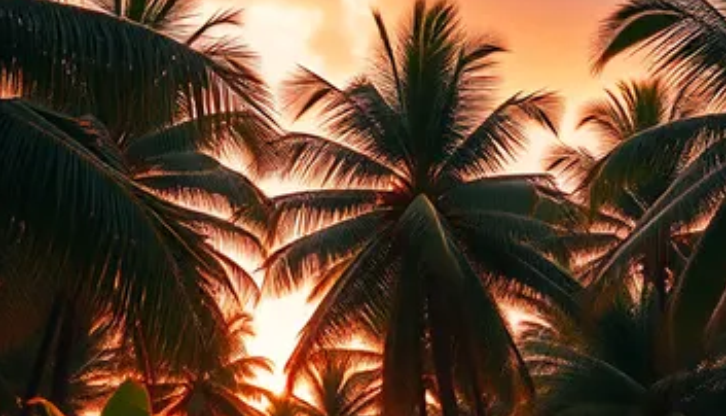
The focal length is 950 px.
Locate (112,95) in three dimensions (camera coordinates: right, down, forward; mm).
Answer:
(-1898, -844, 8099)

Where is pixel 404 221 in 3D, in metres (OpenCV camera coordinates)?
(0.66, 0.21, 14.67)

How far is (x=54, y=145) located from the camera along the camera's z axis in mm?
7367

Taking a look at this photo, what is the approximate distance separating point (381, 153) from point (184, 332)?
923cm

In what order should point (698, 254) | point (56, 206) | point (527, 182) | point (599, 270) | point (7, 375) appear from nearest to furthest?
point (56, 206) < point (698, 254) < point (599, 270) < point (527, 182) < point (7, 375)

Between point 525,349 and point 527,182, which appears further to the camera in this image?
point 525,349

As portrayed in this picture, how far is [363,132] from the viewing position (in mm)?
16347

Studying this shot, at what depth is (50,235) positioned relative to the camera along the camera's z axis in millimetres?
7257

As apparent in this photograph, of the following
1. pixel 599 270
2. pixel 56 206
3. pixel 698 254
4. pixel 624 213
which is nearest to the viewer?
pixel 56 206

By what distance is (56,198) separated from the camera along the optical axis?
7255 millimetres

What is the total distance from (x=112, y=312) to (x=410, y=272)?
26.9 feet

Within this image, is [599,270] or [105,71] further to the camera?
[599,270]

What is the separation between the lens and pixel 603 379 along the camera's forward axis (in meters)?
19.8

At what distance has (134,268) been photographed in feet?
23.7

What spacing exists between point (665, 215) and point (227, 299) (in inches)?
322

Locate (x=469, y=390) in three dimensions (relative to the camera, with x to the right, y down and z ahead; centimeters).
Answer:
(186, 319, 1638)

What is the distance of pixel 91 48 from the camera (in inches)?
306

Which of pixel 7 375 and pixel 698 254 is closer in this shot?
pixel 698 254

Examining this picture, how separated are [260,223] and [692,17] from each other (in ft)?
28.5

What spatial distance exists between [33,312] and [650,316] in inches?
460

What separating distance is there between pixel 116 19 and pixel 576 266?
1332 cm

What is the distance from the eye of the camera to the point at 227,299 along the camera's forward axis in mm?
16536

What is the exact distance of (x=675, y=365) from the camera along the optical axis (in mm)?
11031
